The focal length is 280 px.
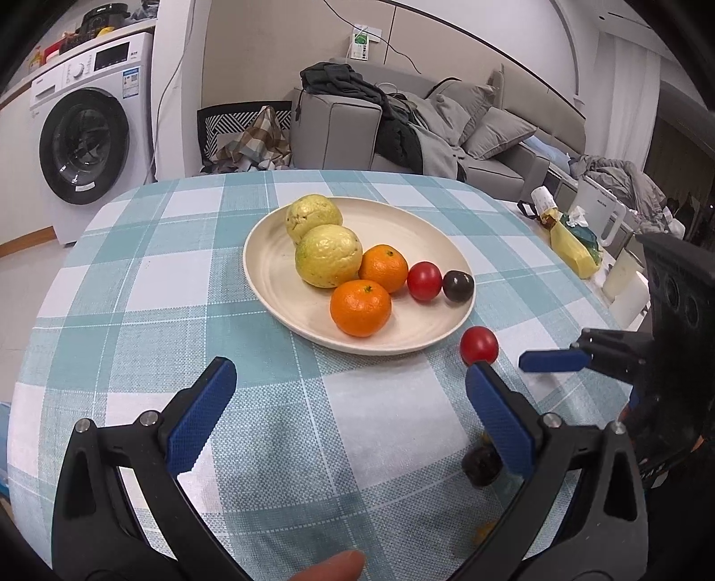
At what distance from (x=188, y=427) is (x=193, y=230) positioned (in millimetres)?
247

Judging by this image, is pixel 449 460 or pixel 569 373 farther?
pixel 569 373

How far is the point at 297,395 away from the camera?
6.07 inches

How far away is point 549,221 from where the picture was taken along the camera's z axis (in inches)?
24.06

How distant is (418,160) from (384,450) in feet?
3.278

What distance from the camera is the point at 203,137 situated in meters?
1.172

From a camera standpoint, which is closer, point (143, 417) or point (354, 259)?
point (143, 417)

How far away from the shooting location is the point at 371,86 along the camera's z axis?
0.820 meters

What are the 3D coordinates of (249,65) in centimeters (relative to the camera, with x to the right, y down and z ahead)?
(-53.6, -113.9, 105.6)

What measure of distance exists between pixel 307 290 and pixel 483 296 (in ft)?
0.561

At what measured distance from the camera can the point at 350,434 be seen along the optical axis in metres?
0.141

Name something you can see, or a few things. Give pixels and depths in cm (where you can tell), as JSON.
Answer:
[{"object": "yellow bag", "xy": [571, 250], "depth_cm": 49.3}, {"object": "cream plate", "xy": [277, 285], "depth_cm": 21.4}, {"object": "white kettle", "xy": [598, 214]}, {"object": "small brown fruit", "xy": [481, 465], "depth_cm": 11.3}, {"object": "red tomato", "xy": [423, 279], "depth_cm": 21.2}, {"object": "washing machine", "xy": [90, 121]}]

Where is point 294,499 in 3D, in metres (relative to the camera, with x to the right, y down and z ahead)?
(-0.029, 0.113, 0.106)

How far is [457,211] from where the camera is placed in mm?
397

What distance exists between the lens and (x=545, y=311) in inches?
9.93

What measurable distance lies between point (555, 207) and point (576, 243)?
17.5cm

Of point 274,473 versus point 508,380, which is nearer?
point 274,473

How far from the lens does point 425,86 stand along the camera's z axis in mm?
1343
